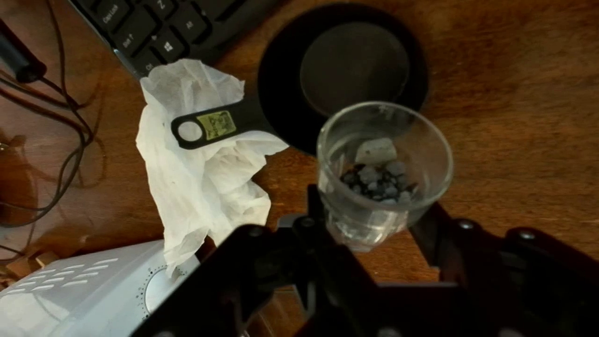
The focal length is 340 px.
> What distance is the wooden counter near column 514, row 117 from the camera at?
About 18.4 cm
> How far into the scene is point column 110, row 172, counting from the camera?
About 31.8 cm
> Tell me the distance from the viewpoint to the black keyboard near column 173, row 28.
About 21.3 cm
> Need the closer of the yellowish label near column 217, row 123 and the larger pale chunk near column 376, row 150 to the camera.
The larger pale chunk
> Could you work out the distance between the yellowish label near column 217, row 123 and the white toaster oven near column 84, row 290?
About 16.5 cm
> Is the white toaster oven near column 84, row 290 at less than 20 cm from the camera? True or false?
False
